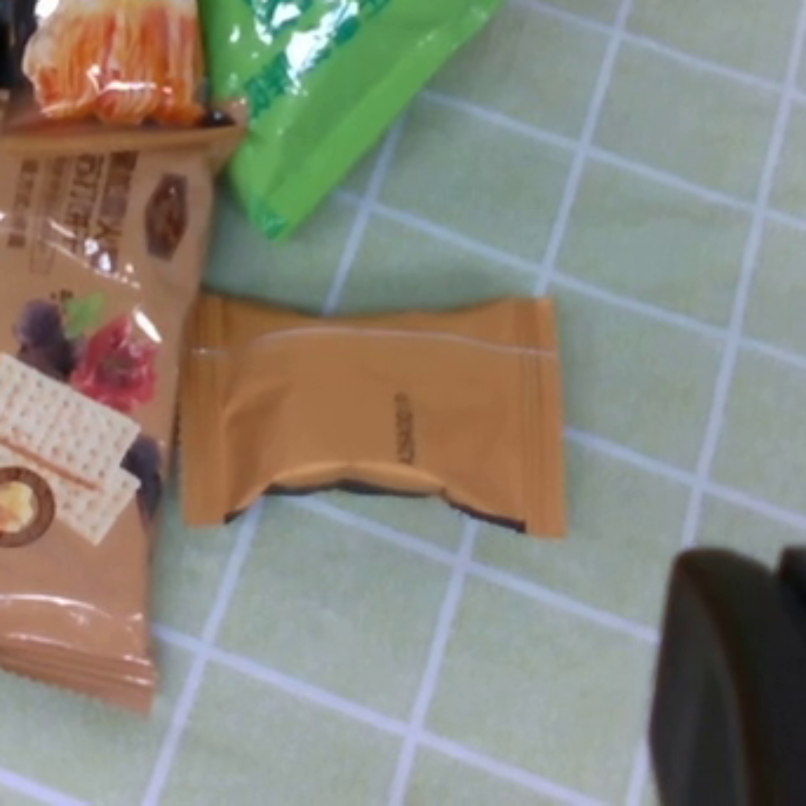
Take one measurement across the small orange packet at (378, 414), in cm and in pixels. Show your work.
Actual size ≈ 8.5 cm
Edge pixels: (179, 410), (562, 418)
Size in pixels = sqrt((562 - 179)^2 + (418 - 410)^2) = 383 px
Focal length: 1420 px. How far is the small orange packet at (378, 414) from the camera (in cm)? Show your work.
Distance = focal length * actual size / size in pixels = 1420 * 8.5 / 383 = 31.5 cm
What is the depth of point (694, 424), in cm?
33.6
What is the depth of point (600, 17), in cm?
38.6
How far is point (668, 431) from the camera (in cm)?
33.5
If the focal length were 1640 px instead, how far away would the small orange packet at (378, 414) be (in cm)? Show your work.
Distance = focal length * actual size / size in pixels = 1640 * 8.5 / 383 = 36.4 cm
